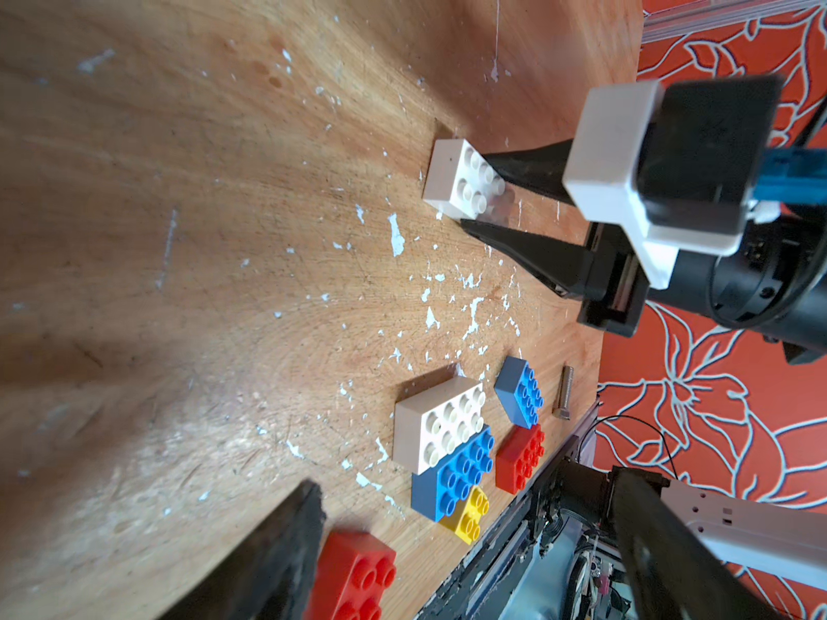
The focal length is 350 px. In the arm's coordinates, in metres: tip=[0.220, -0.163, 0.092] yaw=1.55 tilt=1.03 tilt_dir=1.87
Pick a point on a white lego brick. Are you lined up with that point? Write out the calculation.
White lego brick: at (438, 418)
Spot straight below the gripper: (290, 417)
Error right in the image ≈ 0.069 m
Error up in the image ≈ -0.027 m
Image right, in the arm's axes = (cos(yaw), sin(yaw)) = (cos(1.55), sin(1.55)) = (0.021, 1.000)
Image up, in the arm's axes = (-sin(yaw), cos(yaw)) = (-1.000, 0.021)
Move = error right * image right + error up * image up = 0.069 * (0.021, 1.000) + (-0.027) * (-1.000, 0.021) = (0.028, 0.068) m
New position = tip + move = (0.220, -0.163) + (0.028, 0.068) = (0.248, -0.095) m
Length of the move = sqrt(0.028^2 + 0.068^2) = 0.074 m
Lined up (within 0.02 m)? 0.074 >= 0.02, so no
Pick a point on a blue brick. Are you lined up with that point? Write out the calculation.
Blue brick: at (445, 483)
Spot straight below the gripper: (290, 417)
Error right in the image ≈ 0.073 m
Error up in the image ≈ -0.065 m
Image right, in the arm's axes = (cos(yaw), sin(yaw)) = (cos(1.55), sin(1.55)) = (0.021, 1.000)
Image up, in the arm's axes = (-sin(yaw), cos(yaw)) = (-1.000, 0.021)
Move = error right * image right + error up * image up = 0.073 * (0.021, 1.000) + (-0.065) * (-1.000, 0.021) = (0.067, 0.072) m
New position = tip + move = (0.220, -0.163) + (0.067, 0.072) = (0.287, -0.091) m
Length of the move = sqrt(0.067^2 + 0.072^2) = 0.098 m
Lined up (within 0.02 m)? 0.098 >= 0.02, so no
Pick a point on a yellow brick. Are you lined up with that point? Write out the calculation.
Yellow brick: at (462, 522)
Spot straight below the gripper: (290, 417)
Error right in the image ≈ 0.097 m
Error up in the image ≈ -0.109 m
Image right, in the arm's axes = (cos(yaw), sin(yaw)) = (cos(1.55), sin(1.55)) = (0.021, 1.000)
Image up, in the arm's axes = (-sin(yaw), cos(yaw)) = (-1.000, 0.021)
Move = error right * image right + error up * image up = 0.097 * (0.021, 1.000) + (-0.109) * (-1.000, 0.021) = (0.111, 0.095) m
New position = tip + move = (0.220, -0.163) + (0.111, 0.095) = (0.331, -0.068) m
Length of the move = sqrt(0.111^2 + 0.095^2) = 0.146 m
Lined up (within 0.02 m)? 0.146 >= 0.02, so no
